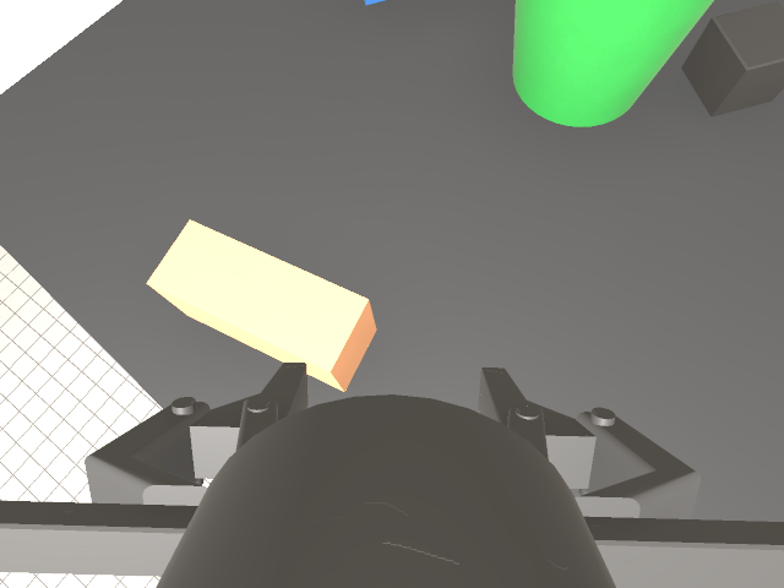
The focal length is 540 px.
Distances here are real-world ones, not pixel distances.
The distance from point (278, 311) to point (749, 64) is 21.2 centimeters.
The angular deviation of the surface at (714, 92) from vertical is 0°.
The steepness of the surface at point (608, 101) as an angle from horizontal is 83°.
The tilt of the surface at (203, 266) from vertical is 90°.
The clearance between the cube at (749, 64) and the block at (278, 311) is 18.1 centimeters.
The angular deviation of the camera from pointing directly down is 21°.
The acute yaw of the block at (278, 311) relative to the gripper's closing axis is 25°.
